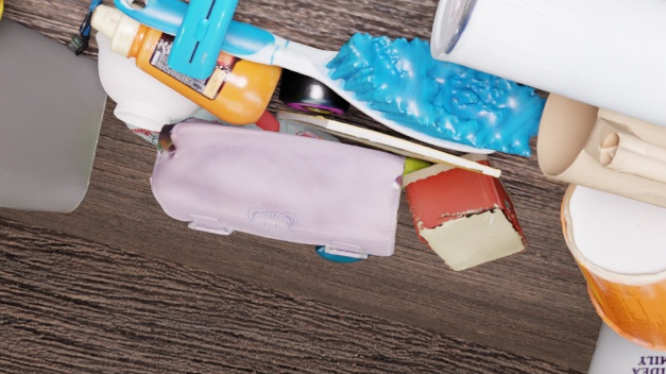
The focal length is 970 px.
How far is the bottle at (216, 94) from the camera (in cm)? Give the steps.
Edge pixels: (91, 24), (274, 91)
Physical size ≈ 15.1 cm
Size in the image = √((274 − 91)² + (91 − 24)²) = 195 px
Distance = focal length × physical size / size in the image = 970 × 15.1 / 195 = 75.1 cm
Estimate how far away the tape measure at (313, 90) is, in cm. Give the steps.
Edge pixels: (278, 85), (348, 108)
Physical size ≈ 5.8 cm
Size in the image = √((348 − 278)² + (108 − 85)²) = 74 px
Distance = focal length × physical size / size in the image = 970 × 5.8 / 74 = 76.0 cm
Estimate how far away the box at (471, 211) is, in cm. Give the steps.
Edge pixels: (436, 164), (469, 268)
Physical size ≈ 10.7 cm
Size in the image = √((469 − 436)² + (268 − 164)²) = 109 px
Distance = focal length × physical size / size in the image = 970 × 10.7 / 109 = 95.2 cm
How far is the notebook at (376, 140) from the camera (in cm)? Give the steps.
Edge pixels: (280, 112), (501, 174)
Physical size ≈ 19.7 cm
Size in the image = √((501 − 280)² + (174 − 112)²) = 230 px
Distance = focal length × physical size / size in the image = 970 × 19.7 / 230 = 83.1 cm
